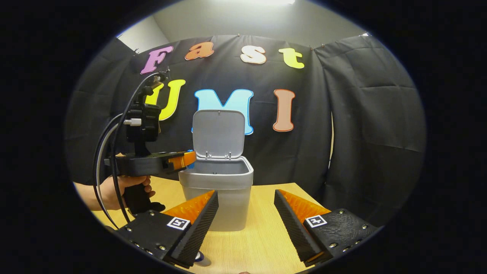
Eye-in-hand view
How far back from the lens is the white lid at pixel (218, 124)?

The camera is 41.4 cm from the white lid at pixel (218, 124).

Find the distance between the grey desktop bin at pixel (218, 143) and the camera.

Roughly 43.4 cm from the viewpoint.

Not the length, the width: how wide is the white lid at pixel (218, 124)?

About 18.7 cm across.

